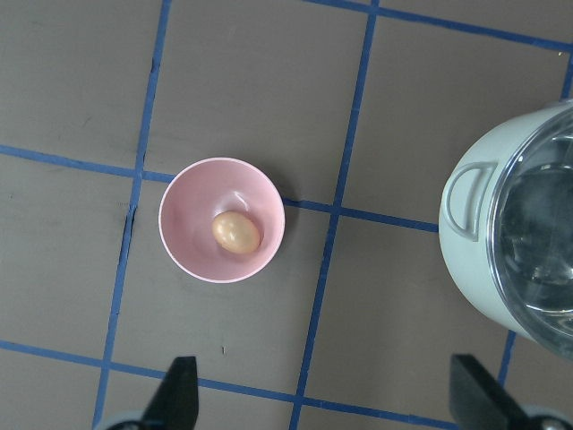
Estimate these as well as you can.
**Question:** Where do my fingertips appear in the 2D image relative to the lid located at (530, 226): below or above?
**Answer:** In the 2D image, the fingertips are below the lid located at (530, 226).

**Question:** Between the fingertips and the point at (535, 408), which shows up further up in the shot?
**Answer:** In the shot, the fingertips appear further up.

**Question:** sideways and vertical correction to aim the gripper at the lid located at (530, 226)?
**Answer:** Move 253 mm right and 15 mm up.

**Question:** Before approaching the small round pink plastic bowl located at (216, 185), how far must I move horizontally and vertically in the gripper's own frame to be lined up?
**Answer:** Go 97 mm left and 59 mm up.

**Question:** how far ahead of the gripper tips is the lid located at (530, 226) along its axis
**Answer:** 296 mm or so.

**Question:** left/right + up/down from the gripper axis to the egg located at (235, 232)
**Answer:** Approximately 72 mm left and 8 mm up.

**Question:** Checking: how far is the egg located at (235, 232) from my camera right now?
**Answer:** About 461 mm from the camera.

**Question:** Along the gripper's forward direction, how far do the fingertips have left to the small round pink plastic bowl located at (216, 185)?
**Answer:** Around 328 mm to go.

